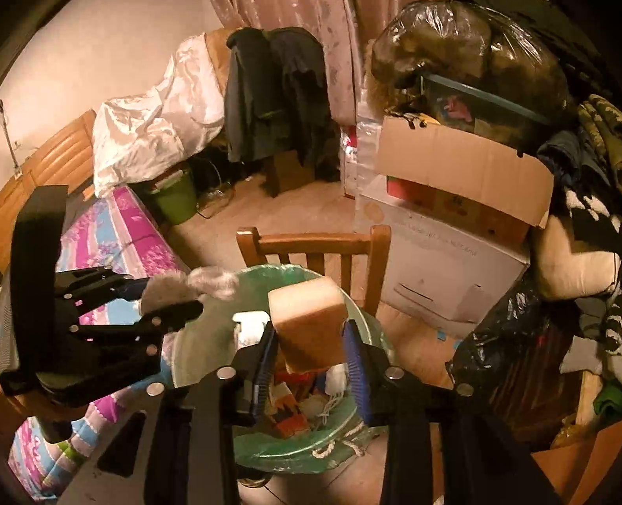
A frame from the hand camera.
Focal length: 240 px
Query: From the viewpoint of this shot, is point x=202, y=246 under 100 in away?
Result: yes
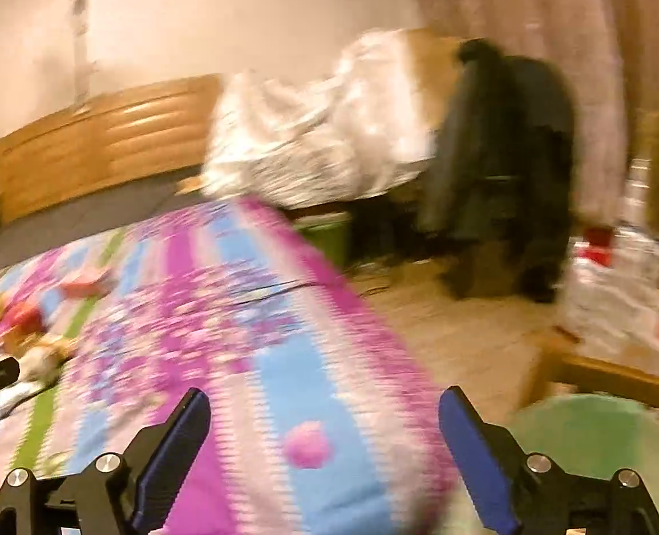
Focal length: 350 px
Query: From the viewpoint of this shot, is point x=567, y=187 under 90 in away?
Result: yes
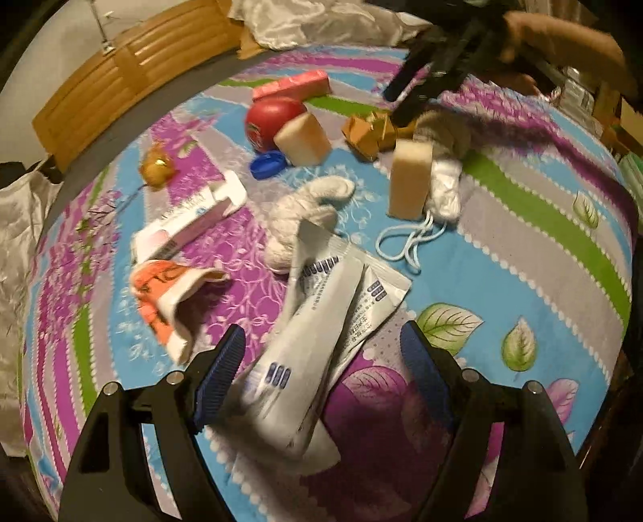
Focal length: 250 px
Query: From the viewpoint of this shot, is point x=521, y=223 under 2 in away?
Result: no
